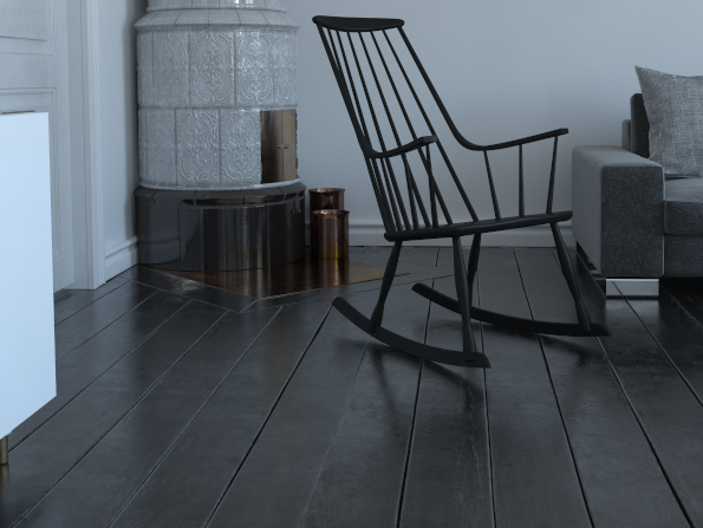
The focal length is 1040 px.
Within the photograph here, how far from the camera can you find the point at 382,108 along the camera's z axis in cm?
486

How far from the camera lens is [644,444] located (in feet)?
7.55

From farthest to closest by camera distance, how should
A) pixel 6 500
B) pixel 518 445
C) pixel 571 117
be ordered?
pixel 571 117 → pixel 518 445 → pixel 6 500

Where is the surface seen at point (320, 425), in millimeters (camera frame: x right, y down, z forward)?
(-70, 369, 2456)

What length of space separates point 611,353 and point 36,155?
172 cm

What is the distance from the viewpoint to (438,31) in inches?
188

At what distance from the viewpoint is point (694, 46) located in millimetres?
4662

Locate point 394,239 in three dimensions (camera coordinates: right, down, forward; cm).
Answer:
(13, -7, 307)

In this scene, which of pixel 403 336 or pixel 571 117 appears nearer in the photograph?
pixel 403 336

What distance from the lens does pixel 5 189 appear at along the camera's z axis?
2007mm

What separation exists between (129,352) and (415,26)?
7.70 feet

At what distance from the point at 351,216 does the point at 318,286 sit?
1.00 meters

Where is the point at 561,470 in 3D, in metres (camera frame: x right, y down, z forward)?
(0.43, 0.42, 2.16)

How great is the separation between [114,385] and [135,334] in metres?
0.54

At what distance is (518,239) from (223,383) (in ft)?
7.90

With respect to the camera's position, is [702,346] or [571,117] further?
[571,117]

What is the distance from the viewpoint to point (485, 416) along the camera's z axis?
8.21ft

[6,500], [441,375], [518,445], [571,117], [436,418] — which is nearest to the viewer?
[6,500]

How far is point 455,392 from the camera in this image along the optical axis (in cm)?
268

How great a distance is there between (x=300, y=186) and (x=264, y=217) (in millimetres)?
300

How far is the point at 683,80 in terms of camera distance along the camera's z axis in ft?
13.7

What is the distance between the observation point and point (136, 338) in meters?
3.28
